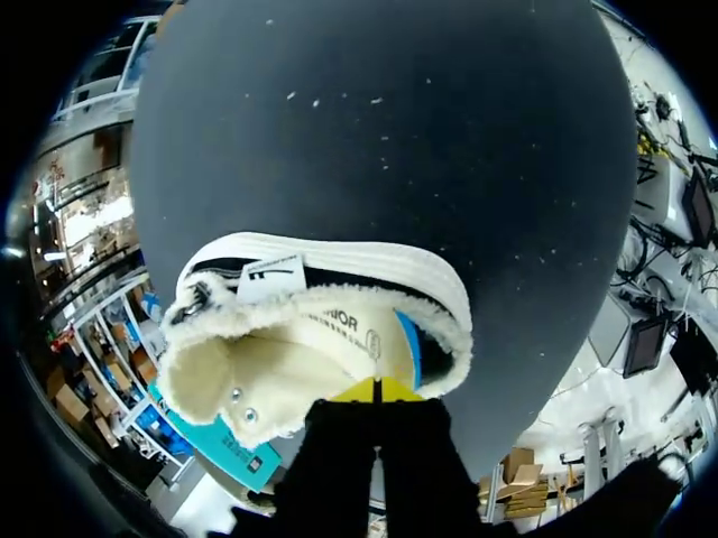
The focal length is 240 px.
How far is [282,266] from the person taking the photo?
0.372 ft

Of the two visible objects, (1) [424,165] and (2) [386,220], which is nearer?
(1) [424,165]

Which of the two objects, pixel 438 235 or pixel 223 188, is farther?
pixel 223 188

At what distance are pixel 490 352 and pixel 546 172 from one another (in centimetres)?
11.7

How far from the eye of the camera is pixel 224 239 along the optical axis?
0.166 meters

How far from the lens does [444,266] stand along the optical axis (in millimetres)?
121

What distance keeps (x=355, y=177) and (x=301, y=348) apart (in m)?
0.113

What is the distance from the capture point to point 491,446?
0.614 ft

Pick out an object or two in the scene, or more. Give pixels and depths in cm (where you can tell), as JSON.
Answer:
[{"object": "mouth gapes", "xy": [315, 325]}, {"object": "cream insole", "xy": [337, 353], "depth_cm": 13.9}]

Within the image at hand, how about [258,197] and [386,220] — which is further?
[258,197]

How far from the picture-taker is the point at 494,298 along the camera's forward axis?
0.125 meters

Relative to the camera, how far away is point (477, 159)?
97 millimetres

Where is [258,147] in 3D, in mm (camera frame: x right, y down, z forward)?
(-83, -100, 132)

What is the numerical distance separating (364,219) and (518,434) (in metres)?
0.241

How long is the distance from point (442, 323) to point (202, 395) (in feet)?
0.429

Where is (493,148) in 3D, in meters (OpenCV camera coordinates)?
(0.059, -0.069, 0.091)

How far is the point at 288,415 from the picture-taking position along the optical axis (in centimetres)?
11.9

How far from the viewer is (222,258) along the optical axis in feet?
0.469
